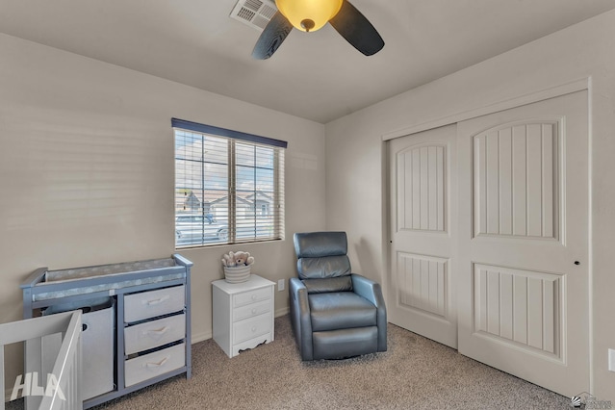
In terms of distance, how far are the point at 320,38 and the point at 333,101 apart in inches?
42.2

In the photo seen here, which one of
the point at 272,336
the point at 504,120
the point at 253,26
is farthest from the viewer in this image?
the point at 272,336

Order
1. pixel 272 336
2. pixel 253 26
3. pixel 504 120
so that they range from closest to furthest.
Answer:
pixel 253 26
pixel 504 120
pixel 272 336

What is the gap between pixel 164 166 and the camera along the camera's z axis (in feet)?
7.72

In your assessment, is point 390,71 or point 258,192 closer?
point 390,71

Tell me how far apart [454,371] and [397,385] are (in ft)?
1.71

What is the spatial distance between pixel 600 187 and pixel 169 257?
317cm

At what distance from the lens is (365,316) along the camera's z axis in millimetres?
2142

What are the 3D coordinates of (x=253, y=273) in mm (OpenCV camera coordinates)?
(-591, 754, 2880)

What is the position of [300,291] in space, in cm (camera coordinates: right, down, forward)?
(-6, 72, 219)

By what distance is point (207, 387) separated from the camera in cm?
185

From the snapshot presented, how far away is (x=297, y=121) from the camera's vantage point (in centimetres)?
330

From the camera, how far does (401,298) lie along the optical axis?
2.77 meters

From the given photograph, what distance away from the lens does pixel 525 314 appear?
6.33ft

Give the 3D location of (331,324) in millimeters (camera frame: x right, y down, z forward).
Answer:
(192, 957, 2098)

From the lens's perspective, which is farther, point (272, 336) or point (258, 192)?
point (258, 192)

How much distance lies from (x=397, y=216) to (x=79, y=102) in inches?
116

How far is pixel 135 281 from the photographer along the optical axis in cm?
177

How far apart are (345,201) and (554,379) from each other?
2291 mm

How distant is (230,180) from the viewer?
2.79m

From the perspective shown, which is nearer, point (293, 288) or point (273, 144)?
point (293, 288)

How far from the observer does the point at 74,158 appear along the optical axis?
1.96m

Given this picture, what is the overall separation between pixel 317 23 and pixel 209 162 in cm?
182
